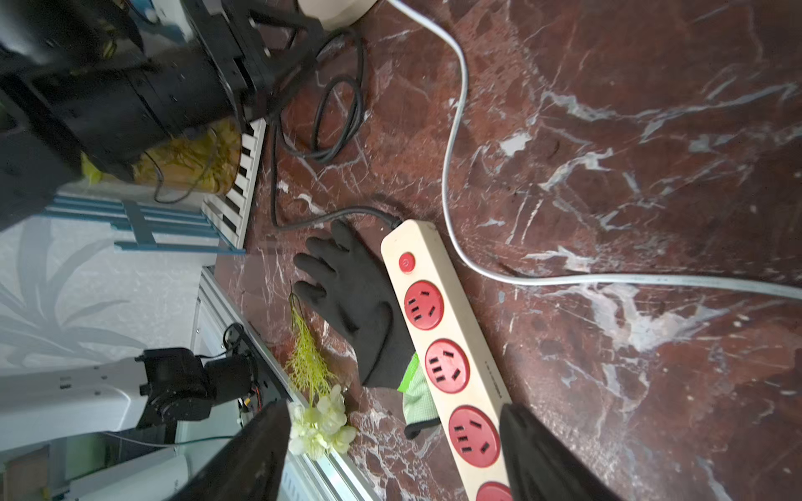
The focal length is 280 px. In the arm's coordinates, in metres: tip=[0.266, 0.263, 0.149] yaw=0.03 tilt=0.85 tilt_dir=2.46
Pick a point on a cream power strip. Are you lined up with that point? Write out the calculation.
Cream power strip: pixel (447, 330)
Going straight down, the gripper lands at: (523, 337)
Offset right in the picture ≈ -0.044 m
Offset up in the picture ≈ 0.002 m
Picture right, in the arm's axes = (cos(yaw), sin(yaw)) = (cos(0.03), sin(0.03)) = (1.000, 0.030)
Picture up, in the arm's axes = (-sin(yaw), cos(yaw)) = (-0.030, 1.000)
Move = offset right · picture right + offset up · picture up = -0.044 · (1.000, 0.030) + 0.002 · (-0.030, 1.000) = (-0.044, 0.001) m
New position = tip + move = (0.266, 0.263) + (-0.044, 0.001) = (0.222, 0.264) m
Distance to move = √((-0.044)² + 0.001²) = 0.044 m
Lined up (within 0.02 m)? 0.044 ≥ 0.02, so no
